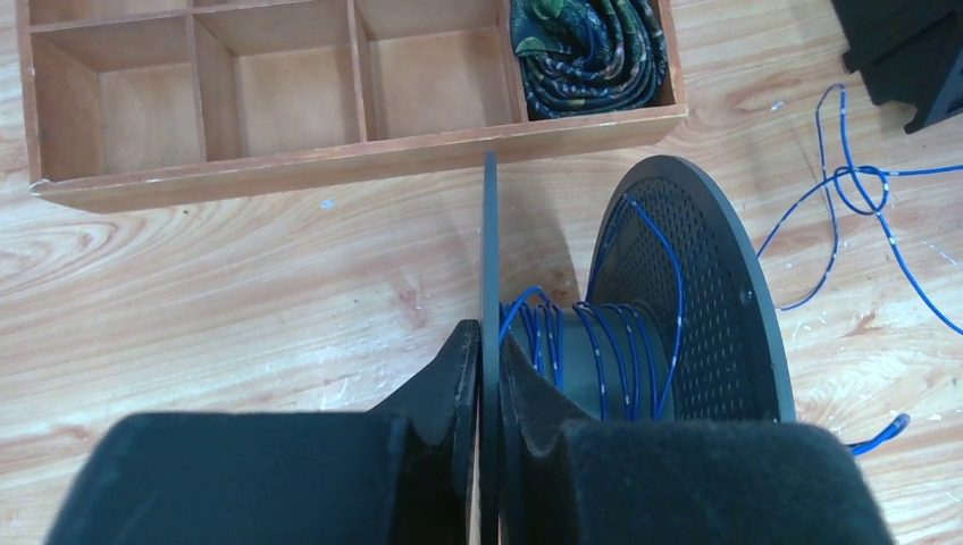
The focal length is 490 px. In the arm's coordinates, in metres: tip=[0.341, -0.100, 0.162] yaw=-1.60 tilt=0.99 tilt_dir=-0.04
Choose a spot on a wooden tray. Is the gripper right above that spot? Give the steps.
Wooden tray: at (202, 99)
Going straight down, the gripper lands at: (484, 337)
Gap right in the picture ≈ -0.152 m
Gap up in the picture ≈ 0.121 m
Picture right, in the arm's axes = (cos(yaw), sin(yaw)) = (cos(-1.60), sin(-1.60)) = (-0.029, -1.000)
Picture up, in the arm's axes = (-sin(yaw), cos(yaw)) = (1.000, -0.029)
Move = gap right × picture right + gap up × picture up = -0.152 × (-0.029, -1.000) + 0.121 × (1.000, -0.029) = (0.125, 0.148) m
New position = tip + move = (0.341, -0.100) + (0.125, 0.148) = (0.466, 0.048) m
Length of the move = √(0.125² + 0.148²) = 0.194 m
Lined up (within 0.02 m)? 0.194 ≥ 0.02, so no
